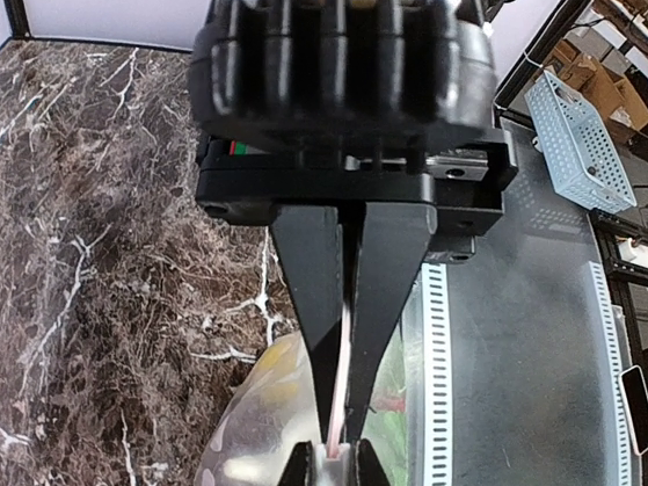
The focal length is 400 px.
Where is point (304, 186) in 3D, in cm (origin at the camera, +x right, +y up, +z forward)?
(-0.5, 1.6, 11.0)

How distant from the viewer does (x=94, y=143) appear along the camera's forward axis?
48.3 centimetres

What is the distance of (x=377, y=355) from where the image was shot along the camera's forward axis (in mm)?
110

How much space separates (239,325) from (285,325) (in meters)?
0.052

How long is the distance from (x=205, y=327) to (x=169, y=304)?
4.8cm

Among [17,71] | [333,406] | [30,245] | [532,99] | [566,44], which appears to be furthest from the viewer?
[566,44]

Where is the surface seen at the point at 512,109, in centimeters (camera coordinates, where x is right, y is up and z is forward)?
(40.5, 28.7, 75.7)

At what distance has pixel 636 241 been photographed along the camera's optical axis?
26.87 inches

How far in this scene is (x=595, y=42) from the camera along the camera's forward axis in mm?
2677

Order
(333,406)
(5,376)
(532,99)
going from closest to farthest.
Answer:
(333,406) → (5,376) → (532,99)

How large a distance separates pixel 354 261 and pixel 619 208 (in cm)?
80.4

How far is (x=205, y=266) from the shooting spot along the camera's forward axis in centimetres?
44.4

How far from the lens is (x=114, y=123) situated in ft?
1.659

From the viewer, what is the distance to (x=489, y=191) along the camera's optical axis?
127mm

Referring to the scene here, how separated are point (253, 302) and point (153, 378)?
5.52 inches

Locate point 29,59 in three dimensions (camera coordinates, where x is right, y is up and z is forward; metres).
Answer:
(-0.529, 0.330, 0.526)

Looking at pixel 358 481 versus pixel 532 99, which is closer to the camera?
pixel 358 481

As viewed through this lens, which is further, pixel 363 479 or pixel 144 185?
pixel 144 185

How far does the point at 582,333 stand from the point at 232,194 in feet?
2.091

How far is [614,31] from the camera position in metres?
0.497

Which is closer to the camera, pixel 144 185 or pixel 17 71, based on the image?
pixel 144 185

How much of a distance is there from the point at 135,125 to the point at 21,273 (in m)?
0.260

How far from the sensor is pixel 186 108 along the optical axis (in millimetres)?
551
